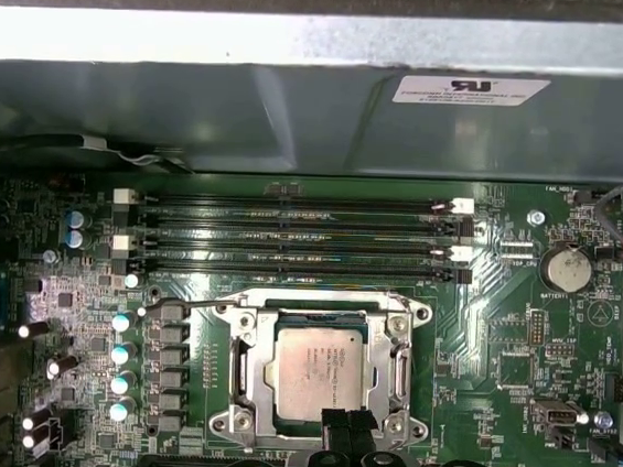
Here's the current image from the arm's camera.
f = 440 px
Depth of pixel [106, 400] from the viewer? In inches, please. 8.1 inches
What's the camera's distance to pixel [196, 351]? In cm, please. 20.4 centimetres
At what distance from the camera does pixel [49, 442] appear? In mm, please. 195 millimetres
